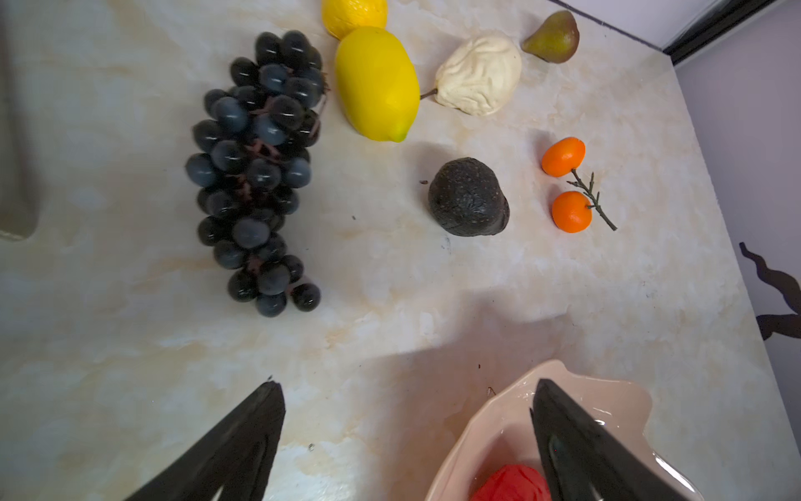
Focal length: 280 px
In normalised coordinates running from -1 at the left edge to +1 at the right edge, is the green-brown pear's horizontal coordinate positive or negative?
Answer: positive
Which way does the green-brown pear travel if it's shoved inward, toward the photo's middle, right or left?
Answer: left
